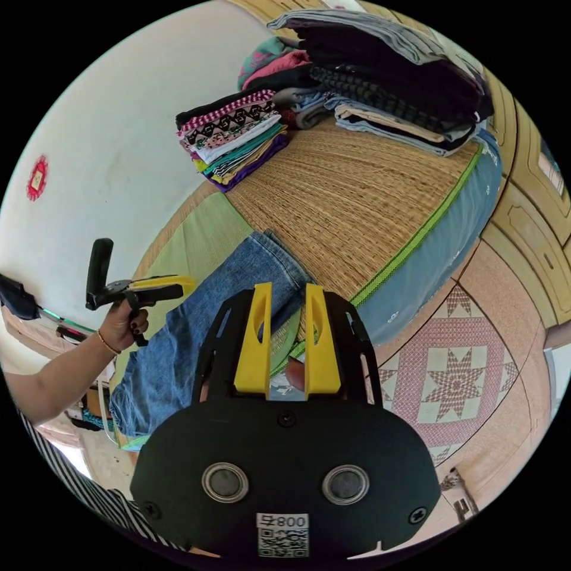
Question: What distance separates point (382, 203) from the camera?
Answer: 32.1 centimetres.

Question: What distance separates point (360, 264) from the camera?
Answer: 30.4 centimetres.

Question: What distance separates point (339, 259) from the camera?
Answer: 33.2 centimetres.

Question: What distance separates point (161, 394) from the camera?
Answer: 43.8 centimetres.

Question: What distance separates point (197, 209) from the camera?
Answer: 86.7 centimetres.

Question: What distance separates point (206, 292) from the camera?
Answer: 47.9 centimetres.

